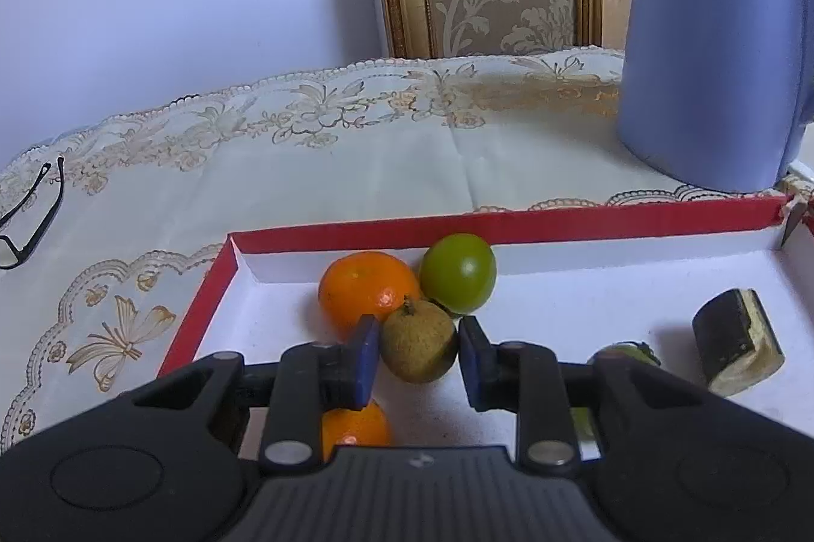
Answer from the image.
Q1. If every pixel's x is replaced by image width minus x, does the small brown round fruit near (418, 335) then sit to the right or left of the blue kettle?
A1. Right

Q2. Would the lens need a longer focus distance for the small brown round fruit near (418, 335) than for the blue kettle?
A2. No

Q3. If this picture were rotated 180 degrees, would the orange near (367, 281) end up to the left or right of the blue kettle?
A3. Right

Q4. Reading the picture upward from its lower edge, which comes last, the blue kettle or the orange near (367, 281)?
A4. The blue kettle

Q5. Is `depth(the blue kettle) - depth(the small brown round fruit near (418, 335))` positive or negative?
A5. Positive

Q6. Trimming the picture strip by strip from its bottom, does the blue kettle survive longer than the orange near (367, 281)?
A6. Yes

